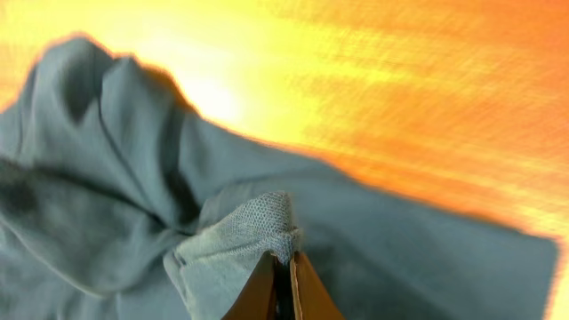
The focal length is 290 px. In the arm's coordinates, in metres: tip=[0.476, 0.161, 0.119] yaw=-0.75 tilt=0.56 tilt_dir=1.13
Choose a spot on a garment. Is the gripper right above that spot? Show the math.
Garment: pixel (117, 164)
Going straight down, the gripper lands at: (312, 223)
Error right in the image ~ -0.150 m
Error up in the image ~ 0.044 m
Image right, in the arm's axes = (cos(yaw), sin(yaw)) = (cos(-0.75), sin(-0.75)) = (0.732, -0.682)
Image up, in the arm's axes = (-sin(yaw), cos(yaw)) = (0.682, 0.732)
Move = error right * image right + error up * image up = -0.150 * (0.732, -0.682) + 0.044 * (0.682, 0.732) = (-0.080, 0.135) m
Goal = tip + move = (0.476, 0.161) + (-0.080, 0.135) = (0.396, 0.296) m
Distance to move = sqrt((-0.080)**2 + 0.135**2) = 0.157 m
Lined up (within 0.02 m)? 0.157 >= 0.02, so no
